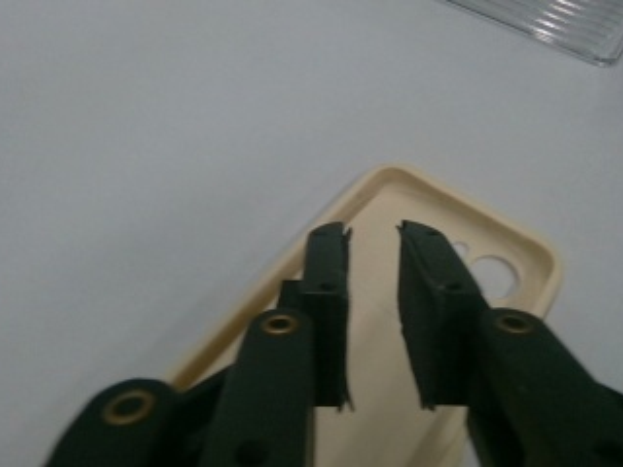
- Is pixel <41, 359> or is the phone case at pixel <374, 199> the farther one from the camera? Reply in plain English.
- When pixel <41, 359> and the phone case at pixel <374, 199> are compared by camera distance, the farther is the phone case at pixel <374, 199>.
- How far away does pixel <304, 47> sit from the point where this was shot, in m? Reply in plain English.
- Pixel <304, 47> appears at a camera distance of 0.237 meters.
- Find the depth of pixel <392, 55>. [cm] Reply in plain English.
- The distance between the lens and pixel <392, 55> is 23.1 centimeters.
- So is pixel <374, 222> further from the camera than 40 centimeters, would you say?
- no
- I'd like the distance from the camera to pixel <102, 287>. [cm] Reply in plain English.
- The camera sees pixel <102, 287> at a depth of 15.5 centimeters.
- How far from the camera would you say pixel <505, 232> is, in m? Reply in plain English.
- The range from the camera to pixel <505, 232> is 0.164 meters.
